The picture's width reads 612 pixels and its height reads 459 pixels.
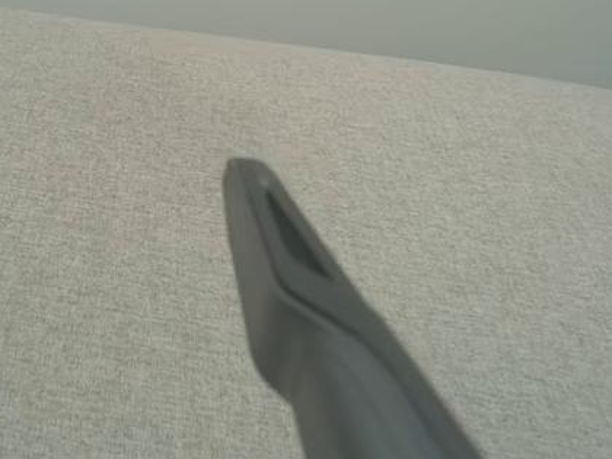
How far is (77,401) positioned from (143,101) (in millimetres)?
179

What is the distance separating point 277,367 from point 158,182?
23.9 cm

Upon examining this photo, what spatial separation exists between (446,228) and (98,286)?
163 millimetres

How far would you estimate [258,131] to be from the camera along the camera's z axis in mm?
373

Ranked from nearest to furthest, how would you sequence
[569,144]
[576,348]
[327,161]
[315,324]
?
[315,324]
[576,348]
[327,161]
[569,144]

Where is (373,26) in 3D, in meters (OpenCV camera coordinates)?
(0.062, -0.184, 0.688)

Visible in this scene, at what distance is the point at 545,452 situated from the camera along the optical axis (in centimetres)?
29.0

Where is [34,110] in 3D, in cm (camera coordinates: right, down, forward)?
(-12.9, -5.6, 33.4)

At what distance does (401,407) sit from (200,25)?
63.2 cm

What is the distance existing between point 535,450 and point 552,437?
0.01m

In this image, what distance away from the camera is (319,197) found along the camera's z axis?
34.6 centimetres

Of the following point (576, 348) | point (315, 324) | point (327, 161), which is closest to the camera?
point (315, 324)

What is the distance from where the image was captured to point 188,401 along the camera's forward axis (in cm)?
25.1

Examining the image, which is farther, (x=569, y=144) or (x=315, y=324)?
(x=569, y=144)

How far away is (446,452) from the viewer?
7.6 centimetres

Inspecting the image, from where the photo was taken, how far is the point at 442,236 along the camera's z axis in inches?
13.88

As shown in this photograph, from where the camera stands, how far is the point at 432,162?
1.298 ft

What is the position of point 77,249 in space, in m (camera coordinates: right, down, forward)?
(-0.087, 0.010, 0.279)

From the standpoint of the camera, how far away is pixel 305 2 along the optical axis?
66.3 centimetres

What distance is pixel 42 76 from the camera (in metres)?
0.36

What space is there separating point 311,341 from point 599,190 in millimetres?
362

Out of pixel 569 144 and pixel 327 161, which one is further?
pixel 569 144
